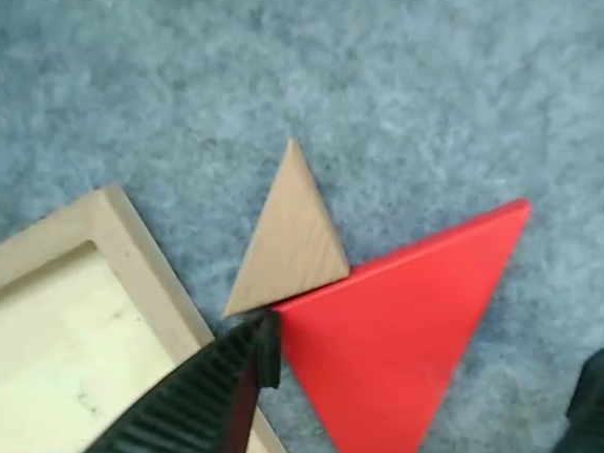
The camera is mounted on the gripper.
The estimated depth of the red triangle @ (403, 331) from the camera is 10.8 centimeters.
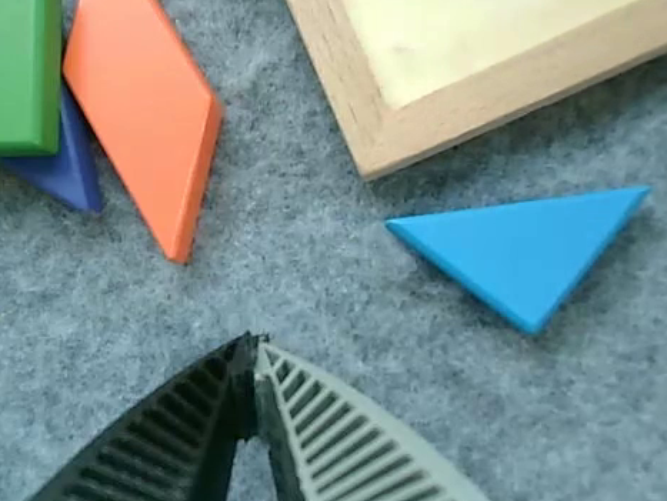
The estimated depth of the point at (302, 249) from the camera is 12.9 centimeters.
